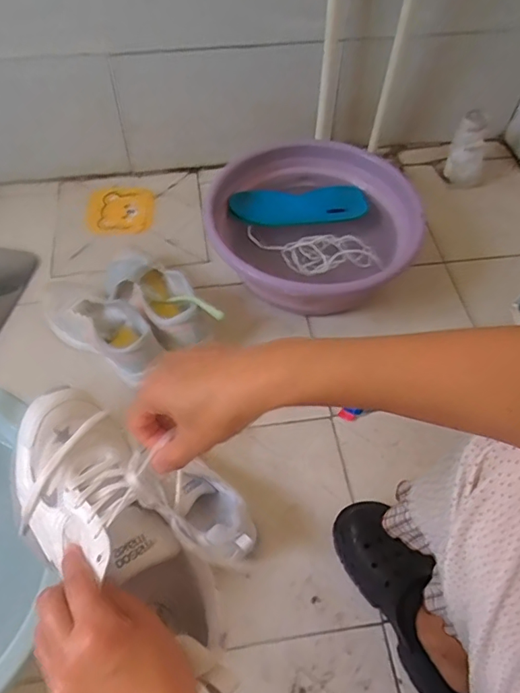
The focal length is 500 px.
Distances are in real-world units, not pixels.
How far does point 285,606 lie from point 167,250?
67.1 cm

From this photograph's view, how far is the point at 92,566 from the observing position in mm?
338

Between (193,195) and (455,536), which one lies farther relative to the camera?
(193,195)

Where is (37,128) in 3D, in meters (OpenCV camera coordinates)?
(-0.444, -0.433, 1.016)

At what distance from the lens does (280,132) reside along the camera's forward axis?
1.133 m

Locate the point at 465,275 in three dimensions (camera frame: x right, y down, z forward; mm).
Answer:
(395, -137, 971)

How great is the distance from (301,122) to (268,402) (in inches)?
38.27

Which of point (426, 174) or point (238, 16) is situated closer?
point (238, 16)

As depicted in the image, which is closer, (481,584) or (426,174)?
(481,584)

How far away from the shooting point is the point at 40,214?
103.4 centimetres

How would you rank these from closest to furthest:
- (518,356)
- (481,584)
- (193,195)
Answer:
(518,356)
(481,584)
(193,195)

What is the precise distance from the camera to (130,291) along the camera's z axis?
2.782 ft

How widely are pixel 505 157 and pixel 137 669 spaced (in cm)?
121.8

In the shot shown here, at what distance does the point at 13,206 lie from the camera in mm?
1043

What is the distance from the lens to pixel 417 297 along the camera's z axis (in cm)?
100.2

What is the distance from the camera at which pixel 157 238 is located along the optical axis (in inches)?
40.11

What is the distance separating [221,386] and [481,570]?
8.81 inches

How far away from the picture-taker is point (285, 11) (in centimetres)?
96.7

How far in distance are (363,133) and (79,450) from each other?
1.039 meters

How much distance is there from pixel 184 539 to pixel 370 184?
0.797 m

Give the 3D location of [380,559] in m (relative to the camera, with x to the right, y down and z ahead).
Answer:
(0.152, 0.267, 0.626)

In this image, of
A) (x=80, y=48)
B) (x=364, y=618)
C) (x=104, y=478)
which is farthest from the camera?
(x=80, y=48)

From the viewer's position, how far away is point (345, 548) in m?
0.665
